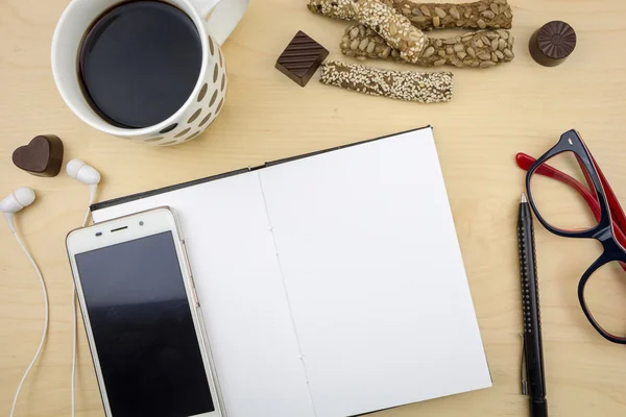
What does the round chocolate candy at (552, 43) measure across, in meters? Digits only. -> 0.031
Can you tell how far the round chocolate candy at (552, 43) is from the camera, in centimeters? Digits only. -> 41.3
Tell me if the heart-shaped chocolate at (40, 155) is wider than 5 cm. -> no
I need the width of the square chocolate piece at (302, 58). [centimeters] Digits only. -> 2.8
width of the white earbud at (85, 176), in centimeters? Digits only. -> 1.3
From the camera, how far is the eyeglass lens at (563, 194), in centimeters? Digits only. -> 42.6
